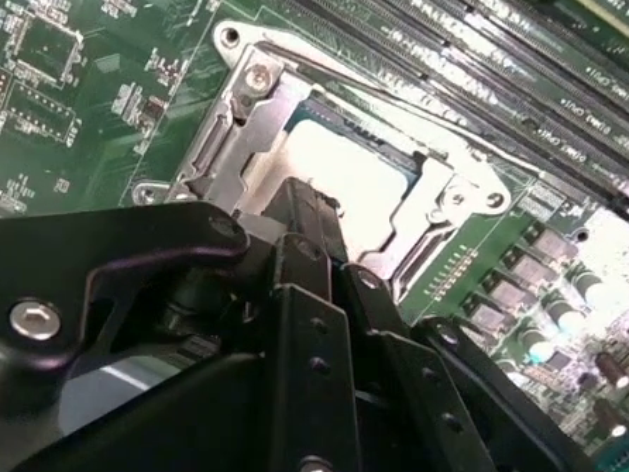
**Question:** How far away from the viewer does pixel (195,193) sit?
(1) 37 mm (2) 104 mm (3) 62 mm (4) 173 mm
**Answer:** 4

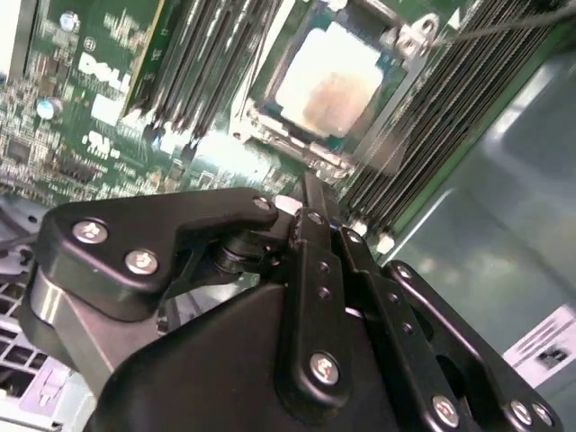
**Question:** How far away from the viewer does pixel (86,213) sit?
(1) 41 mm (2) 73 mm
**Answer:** 2

